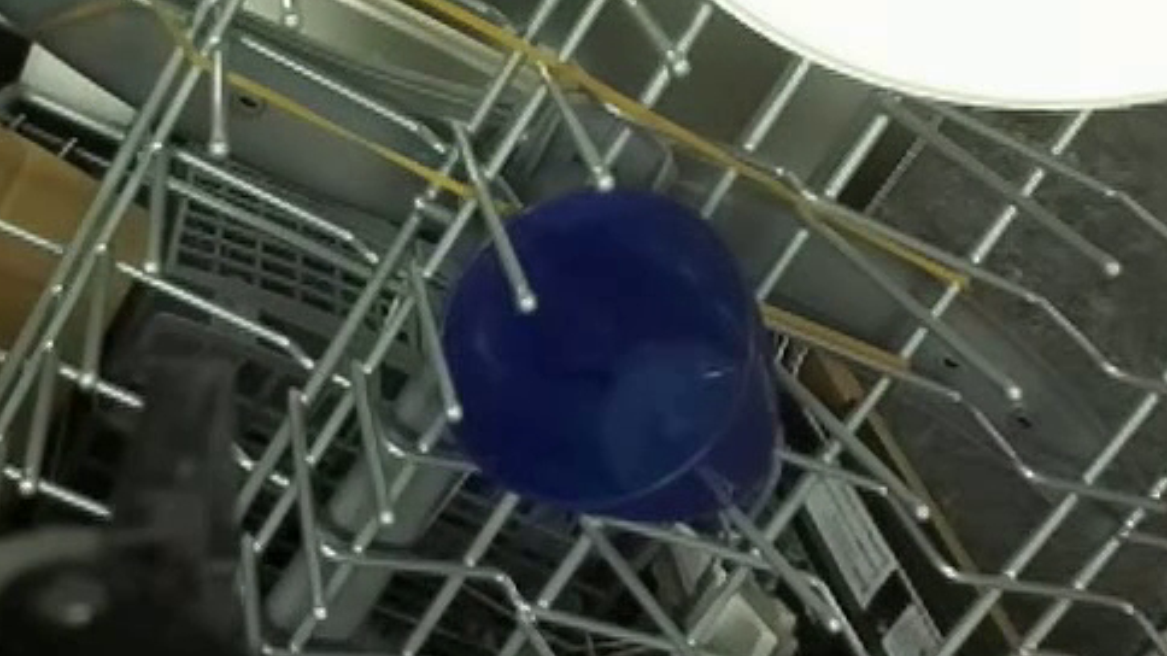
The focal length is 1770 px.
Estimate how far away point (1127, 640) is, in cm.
54.9
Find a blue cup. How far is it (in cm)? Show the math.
Position in the image: (611, 358)
Edge pixels: (583, 191), (628, 521)
Span in pixels = sqrt((628 - 583)^2 + (521 - 191)^2) = 333 px
Actual span: about 7.7 cm
Distance = focal length * actual span / span in pixels = 1770 * 7.7 / 333 = 40.9 cm
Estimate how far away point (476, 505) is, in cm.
49.7
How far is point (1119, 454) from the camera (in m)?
0.507
